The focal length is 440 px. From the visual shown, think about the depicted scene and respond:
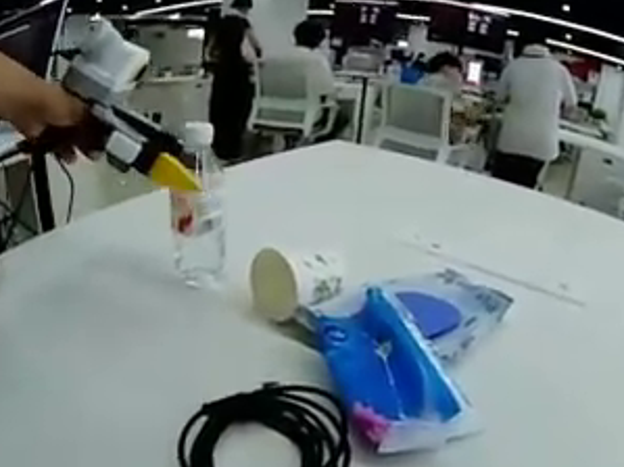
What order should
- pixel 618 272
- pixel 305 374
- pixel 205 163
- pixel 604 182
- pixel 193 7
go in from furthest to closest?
pixel 193 7 > pixel 604 182 > pixel 618 272 > pixel 205 163 > pixel 305 374

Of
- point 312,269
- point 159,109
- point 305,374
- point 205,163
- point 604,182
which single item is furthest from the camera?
point 159,109

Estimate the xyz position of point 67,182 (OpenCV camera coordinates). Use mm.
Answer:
(-1188, -295, 1917)

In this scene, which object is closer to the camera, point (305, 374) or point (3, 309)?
point (305, 374)

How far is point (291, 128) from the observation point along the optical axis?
10.285 ft

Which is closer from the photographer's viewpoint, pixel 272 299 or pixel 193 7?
pixel 272 299

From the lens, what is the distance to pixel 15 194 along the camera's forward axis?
1.746 meters

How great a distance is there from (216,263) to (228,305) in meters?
0.058

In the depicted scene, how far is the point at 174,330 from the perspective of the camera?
1.333ft

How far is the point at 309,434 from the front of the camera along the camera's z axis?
0.284m

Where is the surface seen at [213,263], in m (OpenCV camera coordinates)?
(-0.110, 0.032, 0.487)

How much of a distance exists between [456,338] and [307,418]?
0.182m

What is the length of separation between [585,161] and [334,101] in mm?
1920

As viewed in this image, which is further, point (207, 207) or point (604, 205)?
point (604, 205)

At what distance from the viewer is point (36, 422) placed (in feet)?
0.911

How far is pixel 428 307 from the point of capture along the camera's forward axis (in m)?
0.446

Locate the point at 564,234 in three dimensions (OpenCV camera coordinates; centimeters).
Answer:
(49.2, -1.4, 76.9)

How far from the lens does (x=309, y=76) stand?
301.8cm

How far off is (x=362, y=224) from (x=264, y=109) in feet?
8.744

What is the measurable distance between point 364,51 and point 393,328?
12.247ft

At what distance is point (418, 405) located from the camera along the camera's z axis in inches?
11.16

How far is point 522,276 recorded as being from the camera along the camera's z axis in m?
0.571

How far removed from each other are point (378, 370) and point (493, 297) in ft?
0.683
